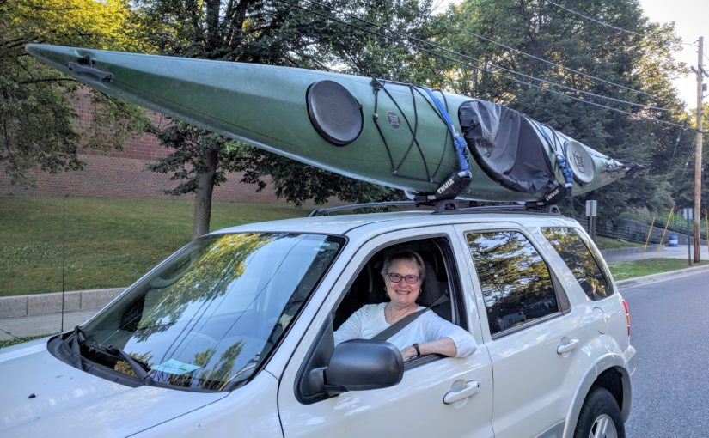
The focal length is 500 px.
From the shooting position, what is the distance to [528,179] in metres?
4.16

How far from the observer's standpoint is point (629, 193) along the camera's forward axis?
22828mm

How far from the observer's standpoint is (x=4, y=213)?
1678 cm

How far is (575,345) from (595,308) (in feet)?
1.47

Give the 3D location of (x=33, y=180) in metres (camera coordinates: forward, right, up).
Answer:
(17.06, -10.89, 1.30)

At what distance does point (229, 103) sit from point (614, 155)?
23.4 m

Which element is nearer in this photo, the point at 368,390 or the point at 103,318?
the point at 368,390

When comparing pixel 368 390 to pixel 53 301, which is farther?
pixel 53 301

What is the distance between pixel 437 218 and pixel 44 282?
9.73 m

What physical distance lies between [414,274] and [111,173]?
82.5 feet

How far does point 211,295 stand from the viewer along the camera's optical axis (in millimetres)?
2258

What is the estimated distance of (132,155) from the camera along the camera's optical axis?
83.5ft

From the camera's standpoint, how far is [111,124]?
52.2 ft

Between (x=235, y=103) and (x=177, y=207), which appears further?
(x=177, y=207)

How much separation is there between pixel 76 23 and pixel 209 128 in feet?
35.3

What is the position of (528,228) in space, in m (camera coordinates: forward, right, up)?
(2.99, 1.03, -0.05)

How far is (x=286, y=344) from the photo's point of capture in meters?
1.74

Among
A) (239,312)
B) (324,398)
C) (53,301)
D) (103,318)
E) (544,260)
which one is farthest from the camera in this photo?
(53,301)

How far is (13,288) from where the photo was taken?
9148mm

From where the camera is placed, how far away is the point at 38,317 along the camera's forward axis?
7.99m

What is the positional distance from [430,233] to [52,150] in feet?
49.0

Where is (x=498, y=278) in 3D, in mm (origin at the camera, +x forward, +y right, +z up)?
(2598, 745, -308)

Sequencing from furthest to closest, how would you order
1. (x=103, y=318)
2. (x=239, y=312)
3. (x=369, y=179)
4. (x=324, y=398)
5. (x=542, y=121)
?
1. (x=542, y=121)
2. (x=369, y=179)
3. (x=103, y=318)
4. (x=239, y=312)
5. (x=324, y=398)
